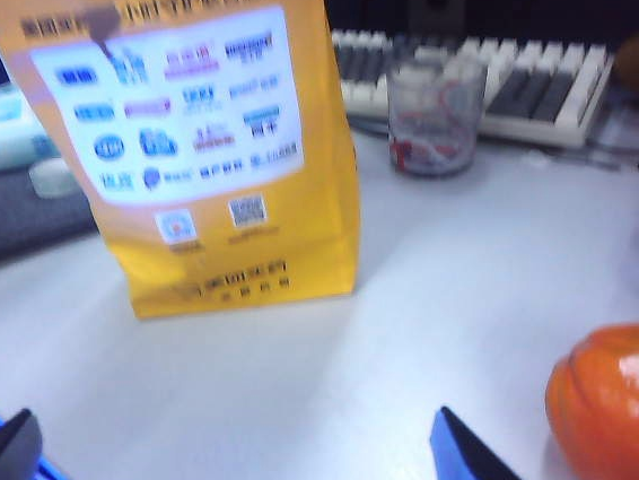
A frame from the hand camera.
After going 30 centimetres forward, am I still short of the yellow paper bag at x=176, y=70? Return JSON.
Answer: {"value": false}
lateral delta fingertips to the yellow paper bag at x=176, y=70
Answer in centimetres. Return JSON. Positive means right.
Answer: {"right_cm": -4.3}
